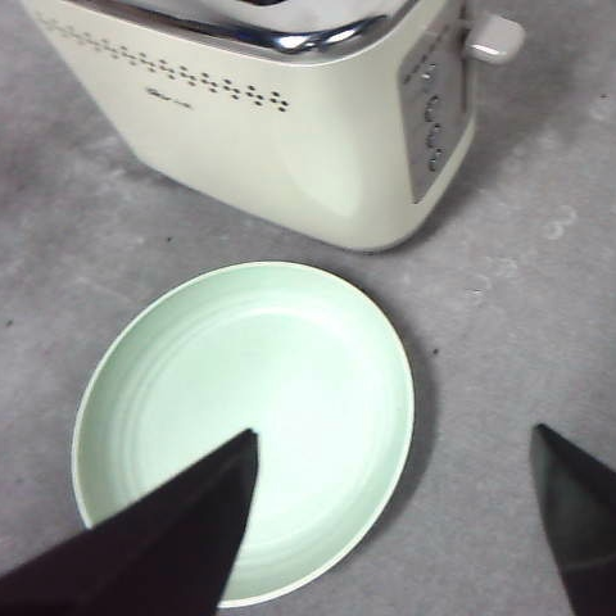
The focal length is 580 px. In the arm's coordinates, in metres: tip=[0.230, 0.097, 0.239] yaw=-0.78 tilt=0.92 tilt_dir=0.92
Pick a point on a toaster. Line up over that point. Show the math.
Toaster: at (322, 121)
Spot straight below the gripper: (458, 569)
Gap right in the image ≈ -0.047 m
Gap up in the image ≈ 0.178 m
Image right, in the arm's axes = (cos(yaw), sin(yaw)) = (cos(-0.78), sin(-0.78)) = (0.711, -0.703)
Image up, in the arm's axes = (-sin(yaw), cos(yaw)) = (0.703, 0.711)
Move = gap right * image right + gap up * image up = -0.047 * (0.711, -0.703) + 0.178 * (0.703, 0.711) = (0.092, 0.160) m
Goal = tip + move = (0.230, 0.097) + (0.092, 0.160) = (0.322, 0.257) m
Distance to move = sqrt(0.092^2 + 0.160^2) = 0.185 m
Lined up to begin with (within 0.02 m)? 0.185 >= 0.02, so no
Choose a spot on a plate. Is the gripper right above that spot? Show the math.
Plate: at (276, 349)
Spot straight below the gripper: (458, 569)
Gap right in the image ≈ -0.110 m
Gap up in the image ≈ 0.128 m
Image right, in the arm's axes = (cos(yaw), sin(yaw)) = (cos(-0.78), sin(-0.78)) = (0.711, -0.703)
Image up, in the arm's axes = (-sin(yaw), cos(yaw)) = (0.703, 0.711)
Move = gap right * image right + gap up * image up = -0.110 * (0.711, -0.703) + 0.128 * (0.703, 0.711) = (0.012, 0.168) m
Goal = tip + move = (0.230, 0.097) + (0.012, 0.168) = (0.242, 0.265) m
Distance to move = sqrt(0.012^2 + 0.168^2) = 0.168 m
Lined up (within 0.02 m)? 0.168 >= 0.02, so no
